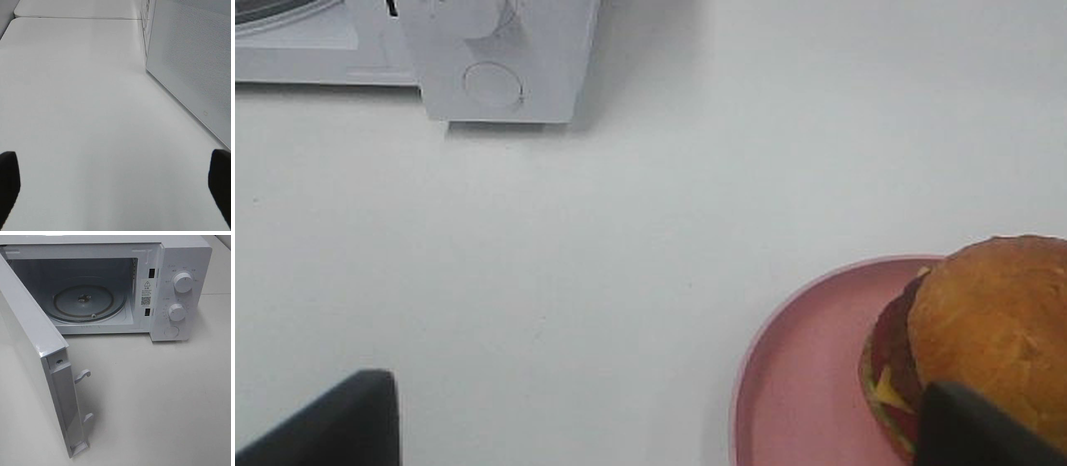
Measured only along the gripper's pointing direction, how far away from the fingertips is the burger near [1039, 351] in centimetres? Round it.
15 centimetres.
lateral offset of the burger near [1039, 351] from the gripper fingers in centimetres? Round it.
Right: 13 centimetres.
